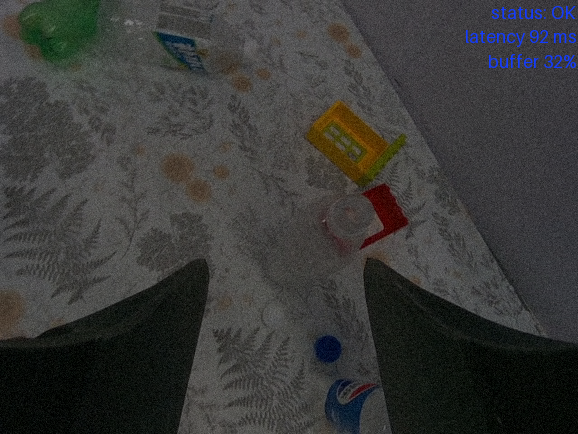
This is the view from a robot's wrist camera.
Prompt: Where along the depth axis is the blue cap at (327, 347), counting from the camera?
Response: 415 mm

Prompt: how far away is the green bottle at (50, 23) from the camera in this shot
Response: 404 mm

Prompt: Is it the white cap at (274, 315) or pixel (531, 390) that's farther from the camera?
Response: The white cap at (274, 315)

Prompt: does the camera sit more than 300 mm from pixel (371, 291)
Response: No

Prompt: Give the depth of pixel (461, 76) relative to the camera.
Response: 475 mm

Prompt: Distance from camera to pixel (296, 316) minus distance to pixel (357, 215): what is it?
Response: 170 mm

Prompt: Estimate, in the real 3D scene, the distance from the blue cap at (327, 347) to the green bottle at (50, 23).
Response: 493 mm

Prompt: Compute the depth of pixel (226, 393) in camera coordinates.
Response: 385 mm

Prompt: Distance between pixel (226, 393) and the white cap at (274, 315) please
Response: 99 mm

